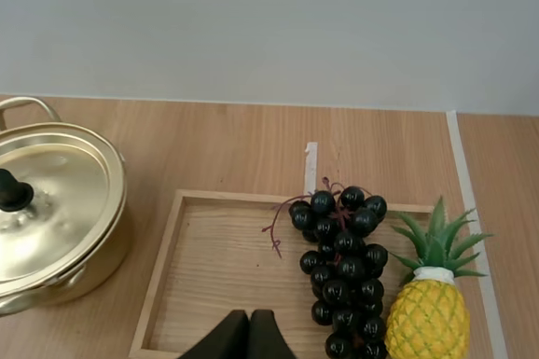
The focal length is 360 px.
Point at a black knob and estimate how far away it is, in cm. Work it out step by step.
Location: (12, 195)
Endpoints: (12, 174), (12, 211)
Apparent size = 211 - 174 = 37 px
Actual size ~ 3.0 cm
Distance from the camera = focal length * actual size / apparent size = 360 * 3.0 / 37 = 29.2 cm
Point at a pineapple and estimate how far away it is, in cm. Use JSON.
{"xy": [426, 338], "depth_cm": 24.3}
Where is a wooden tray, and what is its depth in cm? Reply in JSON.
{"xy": [217, 266], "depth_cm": 33.1}
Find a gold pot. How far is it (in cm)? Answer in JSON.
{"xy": [60, 219], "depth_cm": 28.1}
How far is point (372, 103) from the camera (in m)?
0.433
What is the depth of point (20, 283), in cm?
25.1
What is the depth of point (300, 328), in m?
0.302
